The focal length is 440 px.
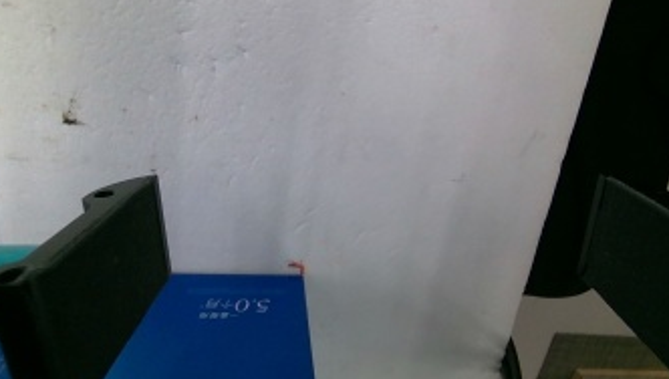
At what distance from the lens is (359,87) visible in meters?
0.21

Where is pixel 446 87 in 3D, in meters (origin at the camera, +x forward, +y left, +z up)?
(0.220, -0.056, 0.051)

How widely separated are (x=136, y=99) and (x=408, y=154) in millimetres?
136

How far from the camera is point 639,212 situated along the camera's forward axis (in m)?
0.08

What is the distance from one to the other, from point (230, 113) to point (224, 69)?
0.02 metres

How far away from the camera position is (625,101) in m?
0.28

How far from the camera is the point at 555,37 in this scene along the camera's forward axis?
0.715 ft

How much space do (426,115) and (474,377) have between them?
7.49 inches

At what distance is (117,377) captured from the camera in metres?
0.17

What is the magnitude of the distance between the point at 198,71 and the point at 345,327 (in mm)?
169

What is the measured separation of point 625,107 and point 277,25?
23.5 cm

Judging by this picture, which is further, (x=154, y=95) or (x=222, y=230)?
(x=222, y=230)

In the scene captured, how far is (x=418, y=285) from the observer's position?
0.26 meters

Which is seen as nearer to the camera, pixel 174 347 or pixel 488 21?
pixel 174 347

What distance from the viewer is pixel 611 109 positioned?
28.4 centimetres

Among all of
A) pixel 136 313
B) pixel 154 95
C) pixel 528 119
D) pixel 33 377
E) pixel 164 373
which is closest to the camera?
pixel 33 377

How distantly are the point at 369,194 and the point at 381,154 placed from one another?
0.91 inches

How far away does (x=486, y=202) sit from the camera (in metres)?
0.25

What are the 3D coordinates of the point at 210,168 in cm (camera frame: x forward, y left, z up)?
(21.9, 6.2, 1.1)

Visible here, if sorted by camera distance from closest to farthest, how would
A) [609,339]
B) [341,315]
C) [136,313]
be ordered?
1. [136,313]
2. [341,315]
3. [609,339]

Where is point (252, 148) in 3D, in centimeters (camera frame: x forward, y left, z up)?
(21.8, 4.1, 2.1)

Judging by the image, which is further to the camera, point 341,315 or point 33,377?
point 341,315

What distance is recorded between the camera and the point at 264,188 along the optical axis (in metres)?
0.23
